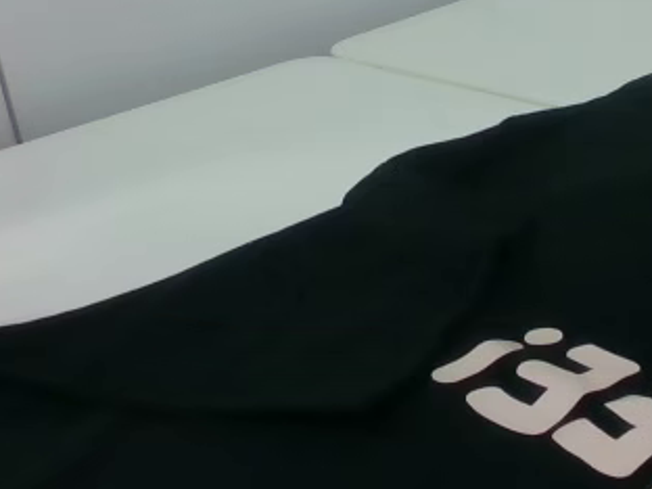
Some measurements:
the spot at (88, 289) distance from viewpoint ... 58.8 cm
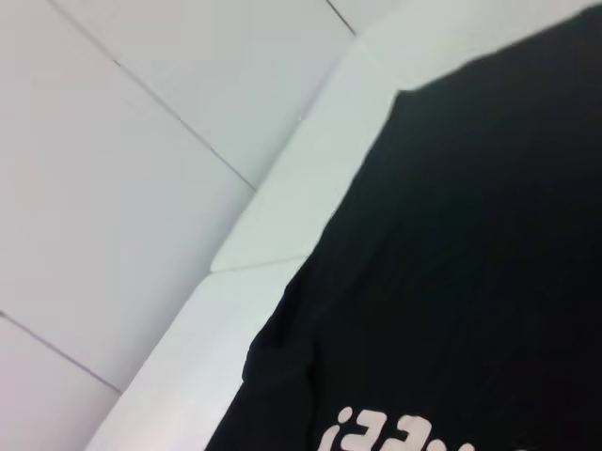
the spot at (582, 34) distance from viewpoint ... 57.7 cm
